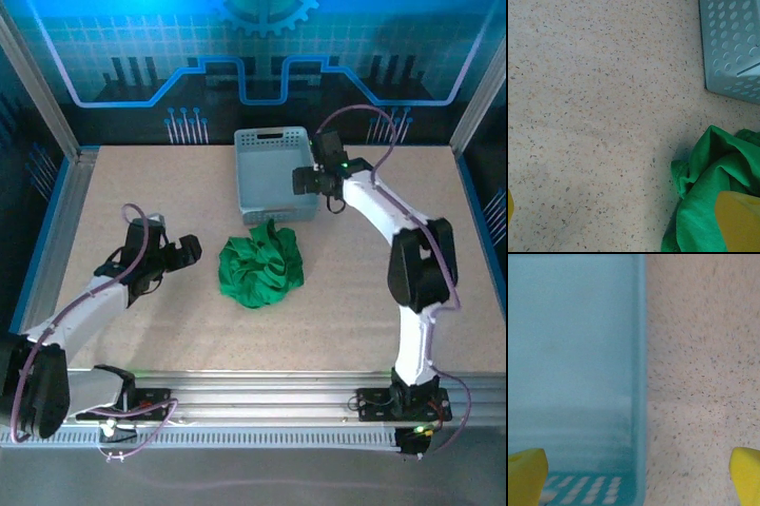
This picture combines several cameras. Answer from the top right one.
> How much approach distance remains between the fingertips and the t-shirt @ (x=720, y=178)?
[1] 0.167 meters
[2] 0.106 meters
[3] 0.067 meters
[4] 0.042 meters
3
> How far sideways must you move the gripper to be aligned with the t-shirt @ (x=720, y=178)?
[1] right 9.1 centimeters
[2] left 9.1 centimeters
1
